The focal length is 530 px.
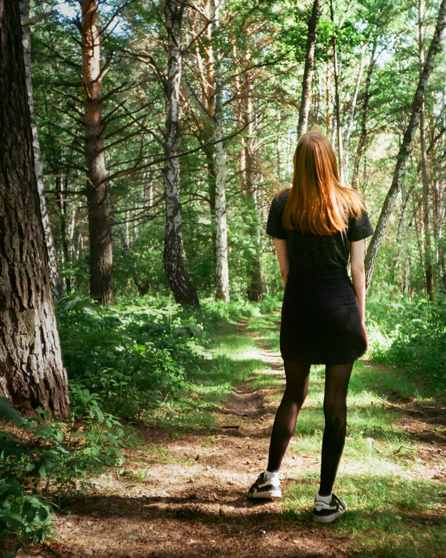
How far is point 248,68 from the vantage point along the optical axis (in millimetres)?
15790

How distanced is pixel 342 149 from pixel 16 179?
2076 centimetres

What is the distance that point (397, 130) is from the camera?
31.2 metres

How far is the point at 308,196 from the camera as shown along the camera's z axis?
3.32m

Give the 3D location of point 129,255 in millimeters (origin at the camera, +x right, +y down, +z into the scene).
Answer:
(-4411, -1094, 25021)

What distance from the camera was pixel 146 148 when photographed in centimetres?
2397

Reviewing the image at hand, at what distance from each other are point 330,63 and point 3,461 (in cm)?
2316

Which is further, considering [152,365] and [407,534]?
[152,365]

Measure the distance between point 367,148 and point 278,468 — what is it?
27.3 meters

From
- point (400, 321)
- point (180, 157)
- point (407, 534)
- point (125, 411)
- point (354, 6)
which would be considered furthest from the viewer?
point (354, 6)

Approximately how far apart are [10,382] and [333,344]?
2.61 metres

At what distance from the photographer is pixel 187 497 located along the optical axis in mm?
3807

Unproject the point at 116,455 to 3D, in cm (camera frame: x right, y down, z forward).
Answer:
(-85, 140, 428)

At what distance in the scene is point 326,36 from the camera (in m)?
17.3

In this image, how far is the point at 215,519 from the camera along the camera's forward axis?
347 cm

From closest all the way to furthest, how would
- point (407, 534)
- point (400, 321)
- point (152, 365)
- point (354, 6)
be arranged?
point (407, 534)
point (152, 365)
point (400, 321)
point (354, 6)

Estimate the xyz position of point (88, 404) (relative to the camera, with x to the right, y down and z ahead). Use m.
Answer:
(-1.25, 1.15, 4.96)

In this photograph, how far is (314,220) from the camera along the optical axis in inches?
130

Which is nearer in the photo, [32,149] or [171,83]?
[32,149]

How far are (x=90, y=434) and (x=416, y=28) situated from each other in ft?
85.2

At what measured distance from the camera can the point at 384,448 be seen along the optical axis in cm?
488

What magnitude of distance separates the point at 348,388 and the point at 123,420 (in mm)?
3512

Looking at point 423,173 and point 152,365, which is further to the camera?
point 423,173
